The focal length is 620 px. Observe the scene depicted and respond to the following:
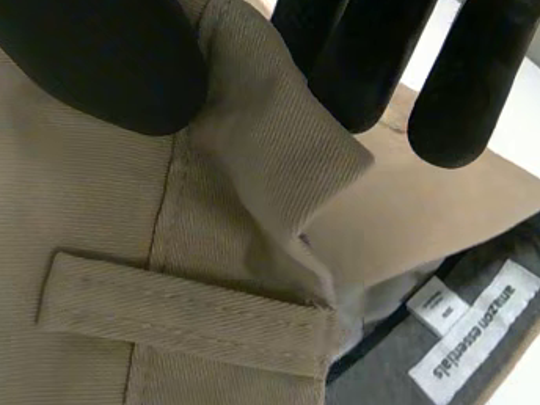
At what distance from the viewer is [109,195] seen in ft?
0.405

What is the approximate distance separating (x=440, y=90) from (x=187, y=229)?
56 millimetres

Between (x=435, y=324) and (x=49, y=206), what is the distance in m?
0.176

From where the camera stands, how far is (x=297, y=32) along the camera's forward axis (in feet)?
0.450

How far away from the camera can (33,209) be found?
125 millimetres

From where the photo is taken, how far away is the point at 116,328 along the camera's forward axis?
124 millimetres

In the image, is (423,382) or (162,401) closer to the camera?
(162,401)

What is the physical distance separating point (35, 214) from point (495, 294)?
19.8 centimetres

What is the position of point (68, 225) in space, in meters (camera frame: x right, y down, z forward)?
(-0.041, 0.004, 0.124)

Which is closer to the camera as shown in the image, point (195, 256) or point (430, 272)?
point (195, 256)

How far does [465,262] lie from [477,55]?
0.562 feet

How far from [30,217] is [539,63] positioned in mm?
627

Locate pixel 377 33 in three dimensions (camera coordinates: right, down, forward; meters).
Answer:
(0.021, -0.033, 0.118)

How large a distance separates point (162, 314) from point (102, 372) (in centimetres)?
1.7

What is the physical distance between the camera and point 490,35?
114 mm

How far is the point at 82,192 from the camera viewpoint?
4.87 inches

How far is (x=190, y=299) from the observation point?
125 mm

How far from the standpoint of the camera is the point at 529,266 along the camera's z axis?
265 mm

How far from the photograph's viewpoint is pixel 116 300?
124 mm

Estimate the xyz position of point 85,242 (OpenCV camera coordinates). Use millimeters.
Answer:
(-37, 8, 125)

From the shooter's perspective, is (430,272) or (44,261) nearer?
(44,261)
